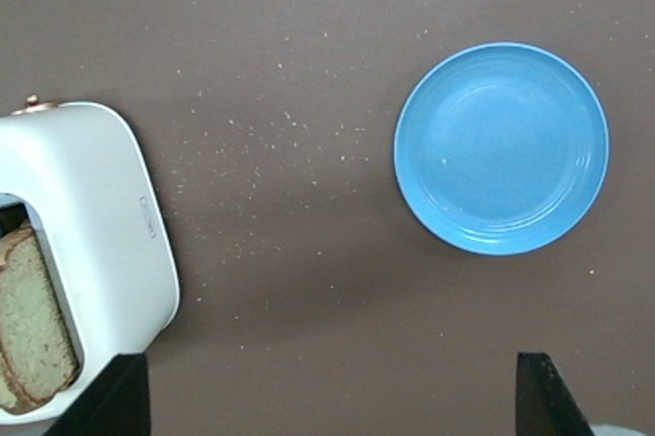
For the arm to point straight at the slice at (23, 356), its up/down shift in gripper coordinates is 4 inches down.
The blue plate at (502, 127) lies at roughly 23 inches from the camera.
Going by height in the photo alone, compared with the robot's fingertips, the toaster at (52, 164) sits higher.
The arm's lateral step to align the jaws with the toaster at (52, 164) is 9 inches left.
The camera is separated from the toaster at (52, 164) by 17 inches.
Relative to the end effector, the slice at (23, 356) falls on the left.
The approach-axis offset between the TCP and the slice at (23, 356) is 9 inches.
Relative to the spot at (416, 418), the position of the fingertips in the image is higher.
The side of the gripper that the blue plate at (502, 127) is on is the right.
